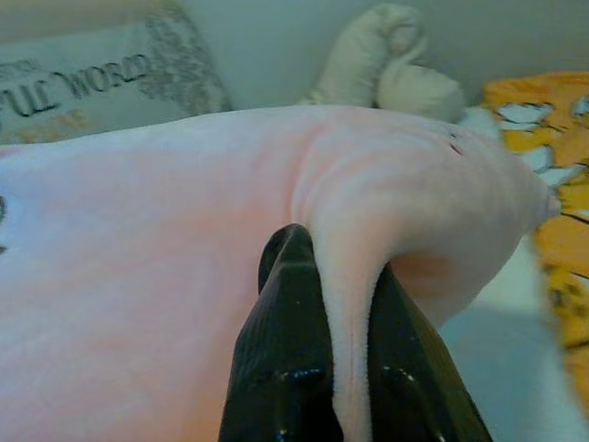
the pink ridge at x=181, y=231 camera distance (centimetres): 12.4
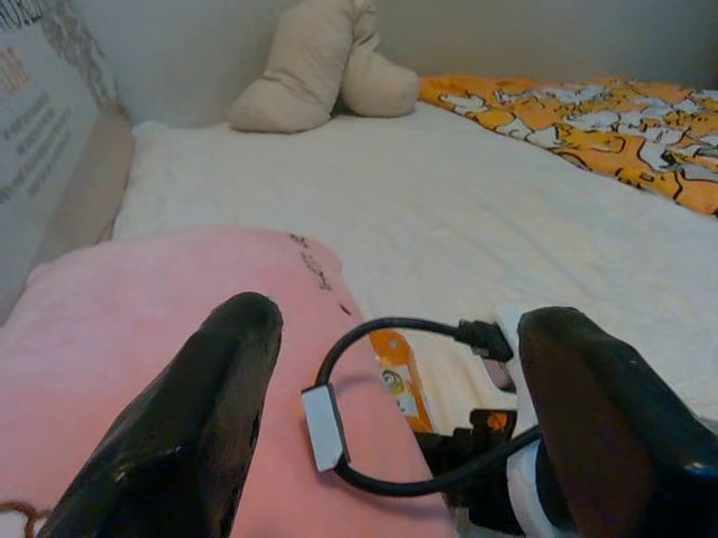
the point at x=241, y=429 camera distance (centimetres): 7.8
